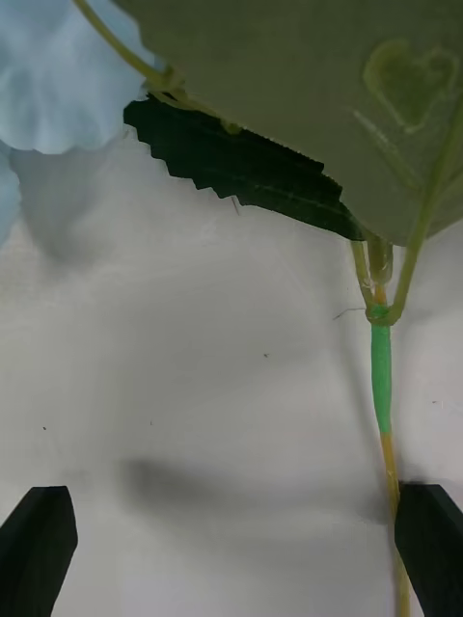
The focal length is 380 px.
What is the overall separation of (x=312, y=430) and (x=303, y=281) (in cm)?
4.1

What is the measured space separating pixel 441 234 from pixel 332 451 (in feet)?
0.201

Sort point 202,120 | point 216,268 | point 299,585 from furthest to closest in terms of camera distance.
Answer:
point 299,585 → point 216,268 → point 202,120

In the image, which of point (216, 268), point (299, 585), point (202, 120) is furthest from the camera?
point (299, 585)

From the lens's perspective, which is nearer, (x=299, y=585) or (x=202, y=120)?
(x=202, y=120)

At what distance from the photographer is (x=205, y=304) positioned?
9.8 centimetres

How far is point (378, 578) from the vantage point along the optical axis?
0.110 metres

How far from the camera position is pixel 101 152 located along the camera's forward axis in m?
0.093

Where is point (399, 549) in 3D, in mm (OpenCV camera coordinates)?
(46, 63, 99)

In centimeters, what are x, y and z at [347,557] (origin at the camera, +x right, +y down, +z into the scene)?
(3.5, 7.3, 11.0)

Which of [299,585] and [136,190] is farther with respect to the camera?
[299,585]

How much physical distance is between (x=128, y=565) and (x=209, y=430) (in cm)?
6.4

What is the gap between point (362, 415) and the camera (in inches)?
3.85

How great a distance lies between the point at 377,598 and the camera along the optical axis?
0.366ft

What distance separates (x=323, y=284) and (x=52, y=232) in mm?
72

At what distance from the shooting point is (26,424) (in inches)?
4.76

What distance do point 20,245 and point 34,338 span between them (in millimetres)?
28

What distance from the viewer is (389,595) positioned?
0.363 feet

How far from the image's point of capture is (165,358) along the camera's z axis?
0.105m

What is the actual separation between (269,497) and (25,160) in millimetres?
115

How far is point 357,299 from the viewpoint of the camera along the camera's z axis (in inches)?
3.56

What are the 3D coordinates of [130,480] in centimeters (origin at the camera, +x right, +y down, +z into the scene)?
(-3.0, 5.4, 11.8)

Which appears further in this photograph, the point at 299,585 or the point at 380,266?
the point at 299,585
